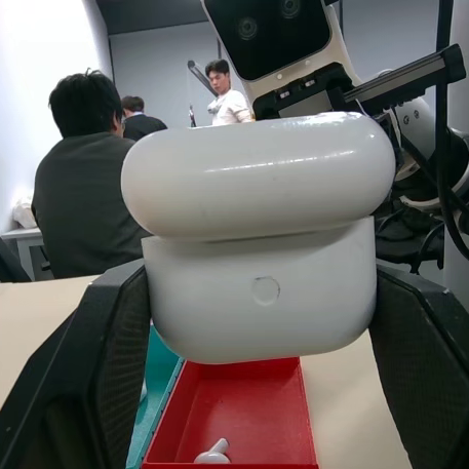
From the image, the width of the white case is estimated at 0.051 m.
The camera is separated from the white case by 0.085 m.
